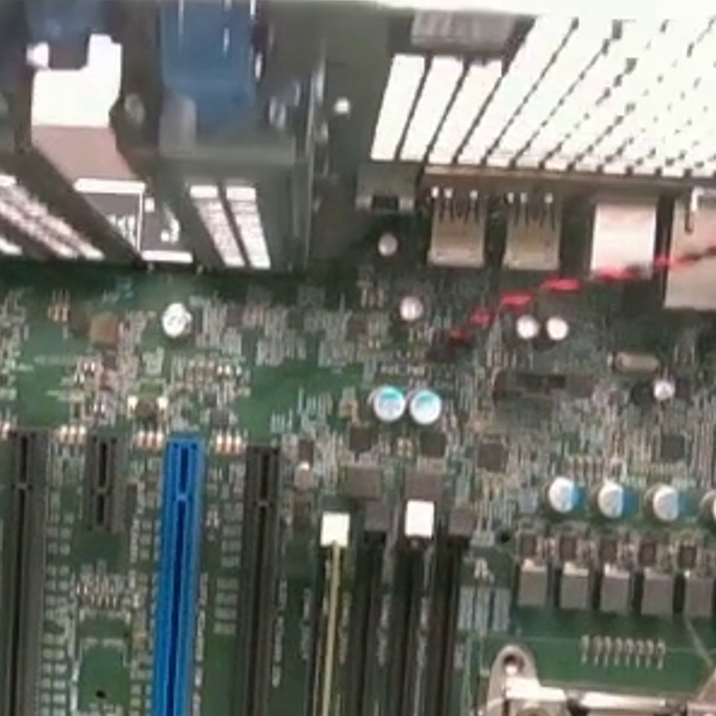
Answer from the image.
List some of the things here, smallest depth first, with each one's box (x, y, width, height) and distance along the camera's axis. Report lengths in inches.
- cylindrical capacitor: [646, 485, 41, 41], 9.3 in
- cylindrical capacitor: [593, 480, 41, 41], 9.3 in

